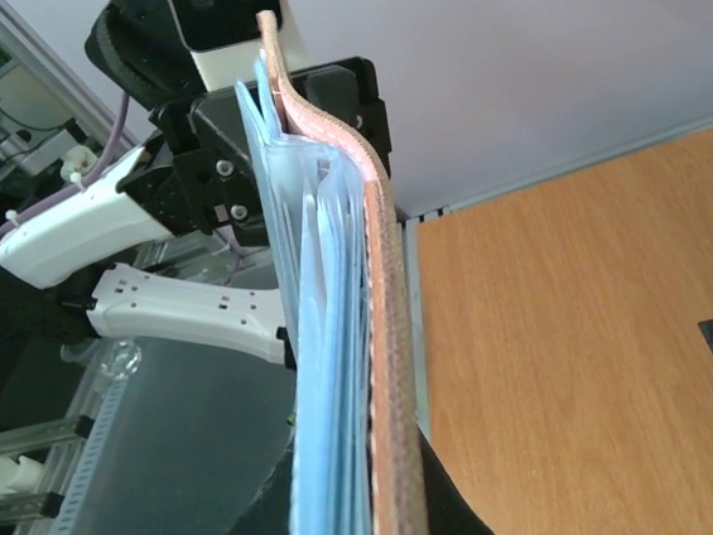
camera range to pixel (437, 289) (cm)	62.9
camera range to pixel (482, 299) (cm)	58.7
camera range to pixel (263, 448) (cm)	59.7
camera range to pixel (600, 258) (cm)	54.7
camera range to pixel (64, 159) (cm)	78.4
